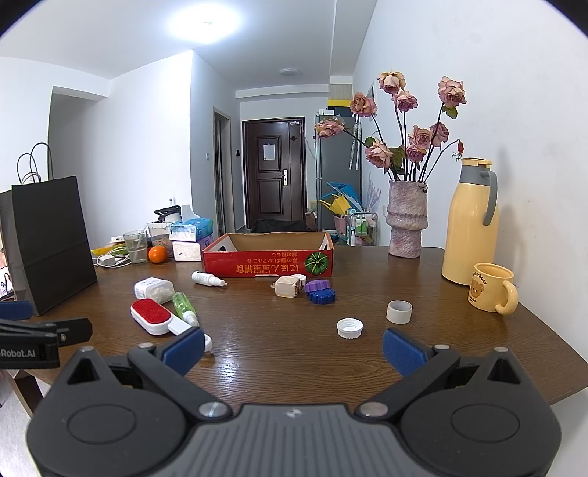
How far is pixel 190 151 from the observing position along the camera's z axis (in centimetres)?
278.9

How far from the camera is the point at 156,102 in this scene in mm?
2568

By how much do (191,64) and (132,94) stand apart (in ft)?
2.889

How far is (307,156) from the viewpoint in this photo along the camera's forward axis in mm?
4719

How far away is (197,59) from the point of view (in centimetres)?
253.2

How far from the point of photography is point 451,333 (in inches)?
15.76

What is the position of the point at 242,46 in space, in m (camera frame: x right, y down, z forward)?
(-0.644, -2.661, 2.493)

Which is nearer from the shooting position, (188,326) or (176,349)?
(176,349)

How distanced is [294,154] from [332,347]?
483.5 centimetres

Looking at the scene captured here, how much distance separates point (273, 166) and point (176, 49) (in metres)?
2.843

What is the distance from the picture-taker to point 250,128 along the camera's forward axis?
4.611 m

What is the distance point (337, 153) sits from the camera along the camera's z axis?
122.86 inches

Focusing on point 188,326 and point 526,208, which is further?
point 526,208

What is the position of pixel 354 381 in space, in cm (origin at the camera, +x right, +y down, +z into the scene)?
(7.5, 14.7, 32.0)

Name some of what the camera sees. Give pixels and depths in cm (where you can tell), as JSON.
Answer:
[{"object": "open red cardboard box", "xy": [268, 261], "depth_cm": 66.2}, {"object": "grey ring", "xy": [399, 311]}, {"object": "white cap", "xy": [350, 327], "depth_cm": 42.3}, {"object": "red-and-white lint brush", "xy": [154, 316], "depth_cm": 42.8}]

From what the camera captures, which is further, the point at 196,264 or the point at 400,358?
the point at 196,264

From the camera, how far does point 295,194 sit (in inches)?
195.20

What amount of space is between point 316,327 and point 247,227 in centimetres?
487.9
